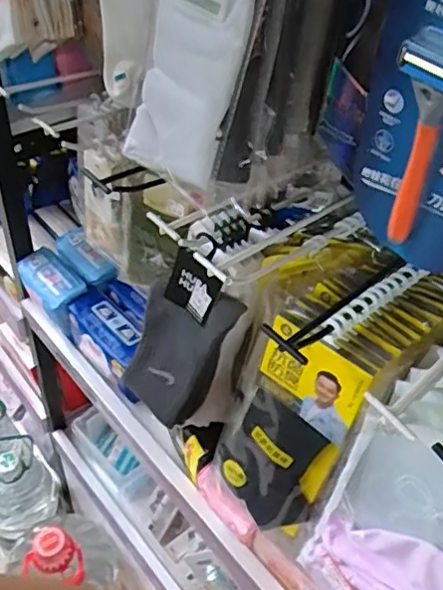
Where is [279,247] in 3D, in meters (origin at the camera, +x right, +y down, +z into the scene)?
(0.056, -0.047, 0.560)

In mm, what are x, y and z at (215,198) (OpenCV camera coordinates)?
(-5, -78, 464)

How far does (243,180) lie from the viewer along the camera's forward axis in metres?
0.438

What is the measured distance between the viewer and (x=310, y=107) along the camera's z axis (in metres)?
0.485

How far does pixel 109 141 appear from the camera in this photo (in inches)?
25.13

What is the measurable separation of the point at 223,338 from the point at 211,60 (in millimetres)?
266

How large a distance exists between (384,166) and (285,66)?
0.112 meters

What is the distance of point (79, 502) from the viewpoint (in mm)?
1432

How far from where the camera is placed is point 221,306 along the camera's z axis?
53.8 cm

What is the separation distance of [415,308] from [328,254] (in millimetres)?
95

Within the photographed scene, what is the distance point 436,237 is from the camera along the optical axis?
0.357 meters

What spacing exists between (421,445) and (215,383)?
25.2 cm

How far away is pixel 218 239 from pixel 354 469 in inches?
8.98

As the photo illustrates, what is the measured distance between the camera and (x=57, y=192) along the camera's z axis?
1.134m

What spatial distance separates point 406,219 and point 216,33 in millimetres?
185

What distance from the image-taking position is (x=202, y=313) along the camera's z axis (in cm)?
55.9

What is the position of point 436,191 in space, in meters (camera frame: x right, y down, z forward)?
(0.130, -0.062, 0.343)

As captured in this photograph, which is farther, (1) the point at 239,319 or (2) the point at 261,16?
(1) the point at 239,319

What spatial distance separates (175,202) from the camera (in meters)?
0.597

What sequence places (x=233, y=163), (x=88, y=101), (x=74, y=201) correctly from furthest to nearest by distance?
(x=74, y=201) > (x=88, y=101) > (x=233, y=163)

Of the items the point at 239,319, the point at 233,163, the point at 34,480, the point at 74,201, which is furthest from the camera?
the point at 34,480

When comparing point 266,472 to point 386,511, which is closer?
point 386,511

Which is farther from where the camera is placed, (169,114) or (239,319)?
(239,319)
